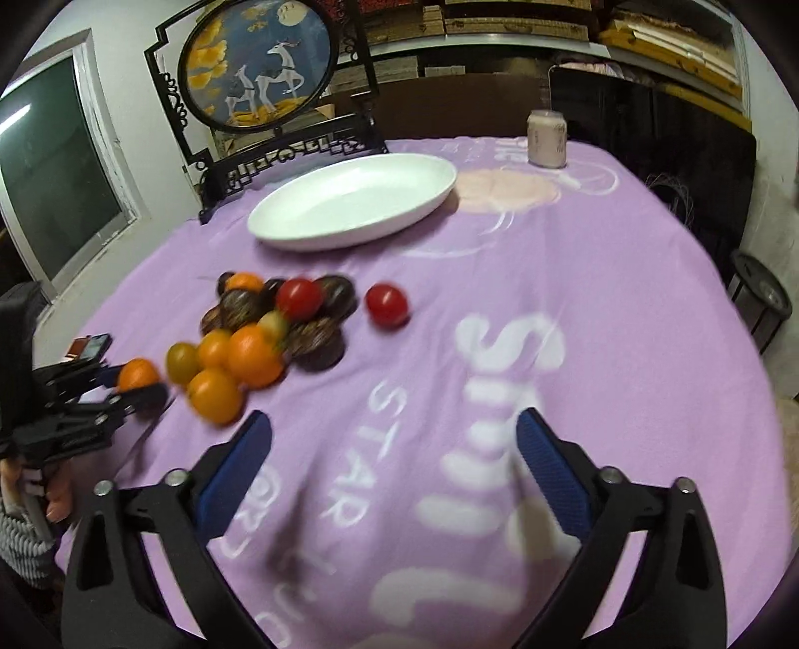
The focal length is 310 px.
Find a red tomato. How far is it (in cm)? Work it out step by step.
Location: (387, 303)
Opposite edges: (377, 284), (397, 326)
Apparent size = sqrt((397 - 377)^2 + (326 - 284)^2) = 47 px
Actual size ≈ 3.1 cm
Distance from the camera = focal length * actual size / apparent size = 310 * 3.1 / 47 = 20.4 cm
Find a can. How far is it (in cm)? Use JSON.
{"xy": [545, 125], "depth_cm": 34.6}
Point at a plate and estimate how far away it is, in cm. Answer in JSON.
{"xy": [345, 203], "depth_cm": 37.3}
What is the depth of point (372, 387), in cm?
18.0
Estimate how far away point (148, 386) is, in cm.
17.4
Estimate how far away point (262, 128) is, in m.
0.46
